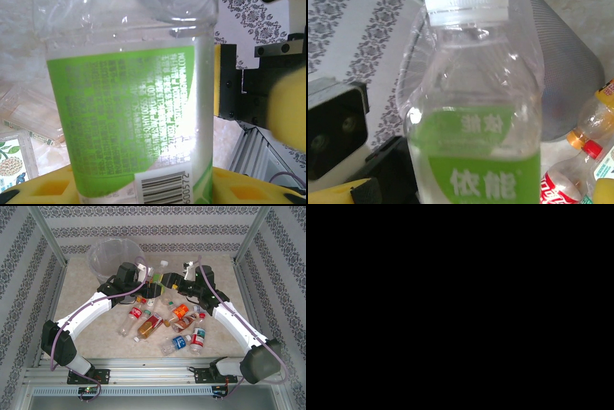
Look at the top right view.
Going by the picture from the wrist, should the gripper shift up or shift down to point at the bottle at 480,154? Up.
How much distance separates the camera from the bottle at 480,154 in centimetres? Roughly is fine. About 8 centimeters.
